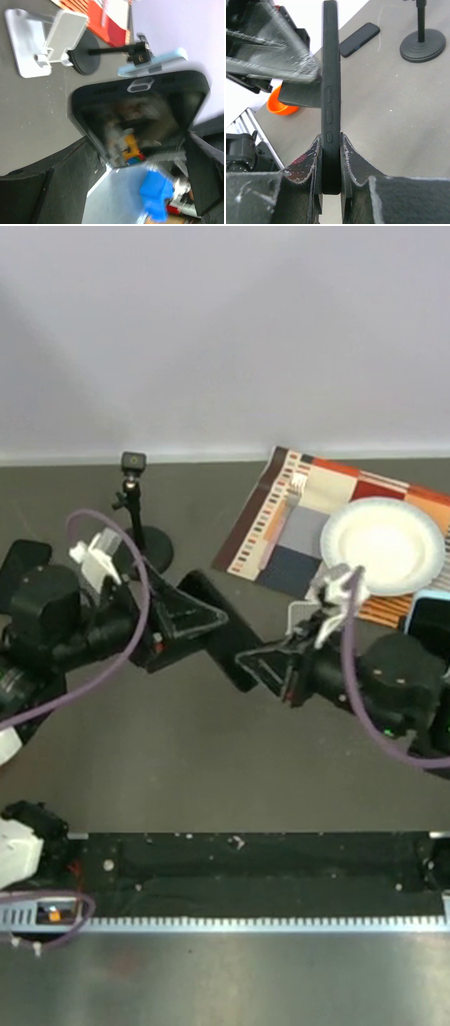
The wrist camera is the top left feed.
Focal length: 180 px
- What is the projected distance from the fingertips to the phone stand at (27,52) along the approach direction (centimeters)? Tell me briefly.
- Looks like 20.9 cm.
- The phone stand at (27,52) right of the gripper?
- no
